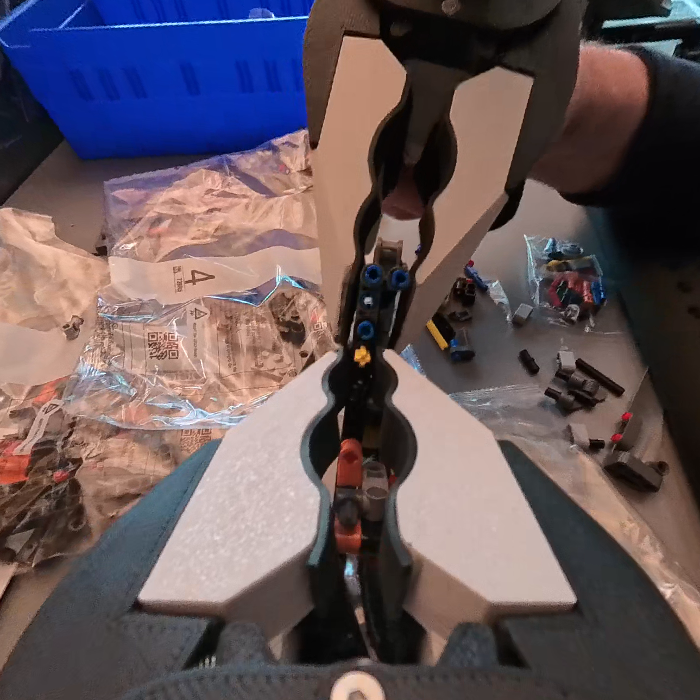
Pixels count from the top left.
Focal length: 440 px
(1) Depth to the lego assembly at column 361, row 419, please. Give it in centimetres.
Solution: Depth: 13.4 centimetres.
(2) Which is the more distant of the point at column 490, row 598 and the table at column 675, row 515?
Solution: Looks like the table at column 675, row 515.
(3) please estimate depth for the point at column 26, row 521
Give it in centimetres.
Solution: I'd estimate 20.0 centimetres.
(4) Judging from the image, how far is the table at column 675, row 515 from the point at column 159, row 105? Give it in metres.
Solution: About 0.488 metres, straight-line.
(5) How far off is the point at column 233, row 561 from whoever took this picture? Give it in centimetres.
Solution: Estimated at 6.6 centimetres.
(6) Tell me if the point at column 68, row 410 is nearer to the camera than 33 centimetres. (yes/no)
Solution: yes
